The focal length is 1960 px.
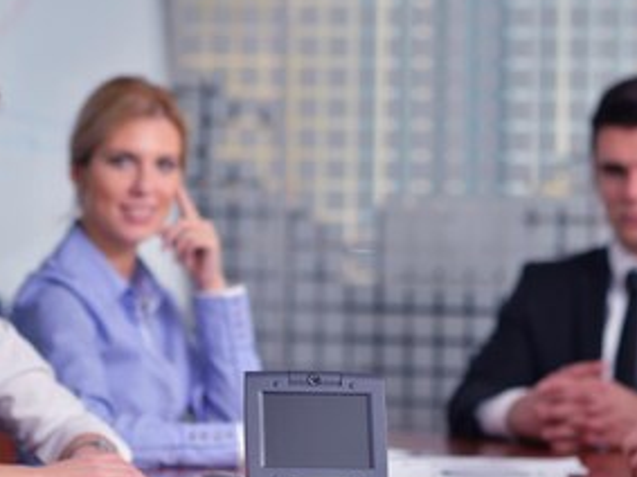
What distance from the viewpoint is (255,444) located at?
8.51ft

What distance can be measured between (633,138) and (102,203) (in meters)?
1.23

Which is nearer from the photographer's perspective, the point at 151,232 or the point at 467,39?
the point at 151,232

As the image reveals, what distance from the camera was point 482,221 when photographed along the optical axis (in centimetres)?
553

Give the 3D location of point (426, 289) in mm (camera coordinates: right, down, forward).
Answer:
(308, 144, 5598)

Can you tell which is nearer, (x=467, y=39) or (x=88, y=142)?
(x=88, y=142)

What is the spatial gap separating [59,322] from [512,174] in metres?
2.24

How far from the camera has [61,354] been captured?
11.5 ft

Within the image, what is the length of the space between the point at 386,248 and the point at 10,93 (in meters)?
1.19

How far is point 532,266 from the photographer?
14.6 ft

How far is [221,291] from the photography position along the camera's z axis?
4047 millimetres

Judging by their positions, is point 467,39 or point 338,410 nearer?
point 338,410

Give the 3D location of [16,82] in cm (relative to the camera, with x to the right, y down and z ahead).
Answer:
(-77, -40, 507)

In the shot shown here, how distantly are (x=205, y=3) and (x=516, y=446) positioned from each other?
2182 mm

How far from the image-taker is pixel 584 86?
17.8 feet

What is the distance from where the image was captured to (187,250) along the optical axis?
4078 millimetres

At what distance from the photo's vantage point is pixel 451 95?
553 centimetres

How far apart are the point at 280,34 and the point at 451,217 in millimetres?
712

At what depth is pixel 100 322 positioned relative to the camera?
11.9 ft

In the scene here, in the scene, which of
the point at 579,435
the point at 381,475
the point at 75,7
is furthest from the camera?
the point at 75,7

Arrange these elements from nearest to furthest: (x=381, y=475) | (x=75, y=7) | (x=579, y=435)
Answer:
(x=381, y=475)
(x=579, y=435)
(x=75, y=7)

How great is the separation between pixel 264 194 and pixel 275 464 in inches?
122

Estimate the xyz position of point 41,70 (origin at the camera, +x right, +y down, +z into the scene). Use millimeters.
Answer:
(-718, -435, 5116)
